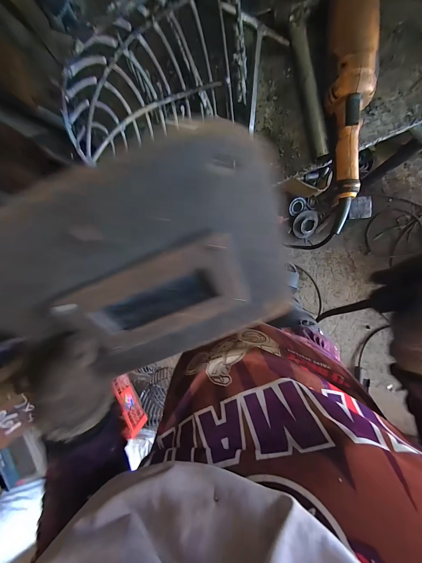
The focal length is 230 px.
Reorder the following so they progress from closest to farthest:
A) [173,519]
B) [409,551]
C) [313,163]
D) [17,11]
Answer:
[409,551]
[173,519]
[313,163]
[17,11]

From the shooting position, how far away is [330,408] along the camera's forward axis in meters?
0.210

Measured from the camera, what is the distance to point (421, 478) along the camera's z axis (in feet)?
0.498

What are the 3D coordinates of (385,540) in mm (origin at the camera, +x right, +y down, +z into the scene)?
(95, 141, 126)

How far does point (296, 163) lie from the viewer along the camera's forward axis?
36.9 centimetres

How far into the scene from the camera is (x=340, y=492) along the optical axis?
14.8cm

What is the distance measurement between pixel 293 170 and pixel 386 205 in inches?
42.64

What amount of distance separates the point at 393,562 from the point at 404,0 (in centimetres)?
62.9

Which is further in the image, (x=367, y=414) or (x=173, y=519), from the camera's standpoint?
(x=367, y=414)

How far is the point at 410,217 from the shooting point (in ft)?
3.605

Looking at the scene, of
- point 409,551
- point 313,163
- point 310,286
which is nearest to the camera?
point 409,551

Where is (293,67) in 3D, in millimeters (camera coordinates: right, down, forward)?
(130, -338, 365)

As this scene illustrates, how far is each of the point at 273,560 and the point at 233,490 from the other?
45 millimetres

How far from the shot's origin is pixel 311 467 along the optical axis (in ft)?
0.547

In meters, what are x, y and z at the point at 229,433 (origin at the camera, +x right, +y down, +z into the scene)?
(0.018, 0.151, 0.229)

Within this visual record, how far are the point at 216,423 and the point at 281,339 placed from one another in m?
0.146

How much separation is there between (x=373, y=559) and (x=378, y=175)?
1201 millimetres

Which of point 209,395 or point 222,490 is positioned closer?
point 222,490

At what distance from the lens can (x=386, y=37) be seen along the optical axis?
1.141 feet

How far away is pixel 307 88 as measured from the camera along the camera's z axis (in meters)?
0.351

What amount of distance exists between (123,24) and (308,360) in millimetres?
408

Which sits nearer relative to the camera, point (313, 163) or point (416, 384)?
point (416, 384)

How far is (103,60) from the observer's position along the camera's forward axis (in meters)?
0.232
